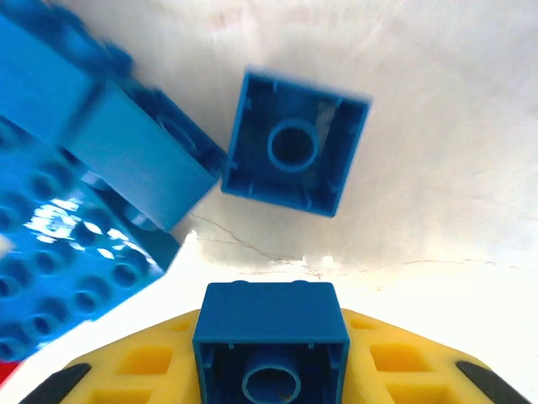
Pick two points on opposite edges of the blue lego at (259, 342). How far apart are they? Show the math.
Real span: about 3.1 cm
Endpoints: (193, 342), (349, 342)
Span in pixels = 349 - 193 = 156 px
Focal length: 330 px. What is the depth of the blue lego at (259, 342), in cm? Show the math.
Distance = focal length * real span / span in pixels = 330 * 3.1 / 156 = 6.6 cm
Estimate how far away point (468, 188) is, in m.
0.110
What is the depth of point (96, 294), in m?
0.097
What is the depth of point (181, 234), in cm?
11.5
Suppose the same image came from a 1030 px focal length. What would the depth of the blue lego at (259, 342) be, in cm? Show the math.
Distance = focal length * real span / span in pixels = 1030 * 3.1 / 156 = 20.5 cm
